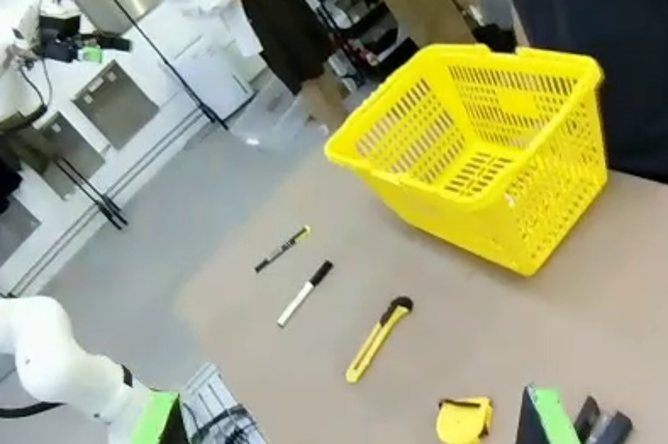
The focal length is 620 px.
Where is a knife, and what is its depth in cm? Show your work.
Pixel: (378, 339)
Edges: (346, 379), (408, 296)
Size in pixels = √((408 − 346)² + (379 − 296)²) = 104 px
Physical size ≈ 14.5 cm
Distance = focal length × physical size / size in pixels = 620 × 14.5 / 104 = 86.4 cm
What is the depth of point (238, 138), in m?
4.059
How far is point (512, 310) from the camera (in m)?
0.754
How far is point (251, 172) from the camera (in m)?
3.580
